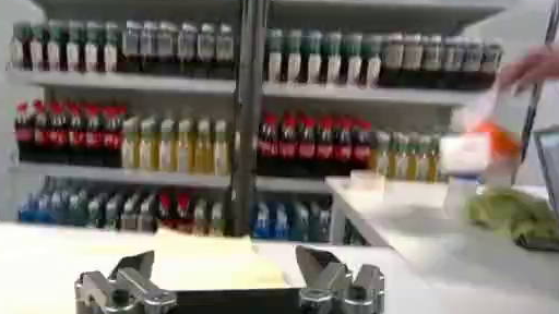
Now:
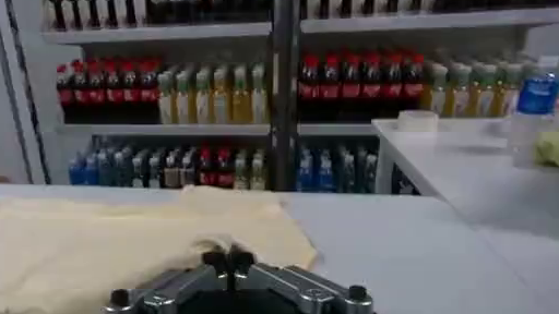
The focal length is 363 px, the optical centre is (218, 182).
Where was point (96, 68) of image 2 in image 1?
[59, 109]
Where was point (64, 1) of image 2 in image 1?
[34, 43]
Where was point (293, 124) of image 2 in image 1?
[252, 178]
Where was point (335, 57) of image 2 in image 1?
[293, 118]
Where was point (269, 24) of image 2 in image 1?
[233, 84]
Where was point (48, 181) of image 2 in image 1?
out of view
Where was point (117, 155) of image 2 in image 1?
[73, 198]
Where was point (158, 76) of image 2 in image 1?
[123, 123]
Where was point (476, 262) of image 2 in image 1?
[427, 308]
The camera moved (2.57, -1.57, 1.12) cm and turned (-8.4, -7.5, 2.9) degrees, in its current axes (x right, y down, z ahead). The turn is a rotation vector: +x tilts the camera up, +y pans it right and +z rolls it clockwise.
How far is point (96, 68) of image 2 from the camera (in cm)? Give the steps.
In image 1: (59, 109)
Lens distortion: small
Corrected for the turn = (59, 109) rotated by (8.4, 7.5, -2.9) degrees = (103, 64)
Disparity in x = 103 − 96 = 7 px, too small to triangulate
Depth by eye ≈ 144.7 cm
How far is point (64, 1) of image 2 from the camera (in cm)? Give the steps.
In image 1: (34, 43)
Lens distortion: small
Corrected for the turn = (34, 43) rotated by (8.4, 7.5, -2.9) degrees = (72, -3)
Disparity in x = 72 − 64 = 8 px, too small to triangulate
Depth by eye ≈ 136.0 cm
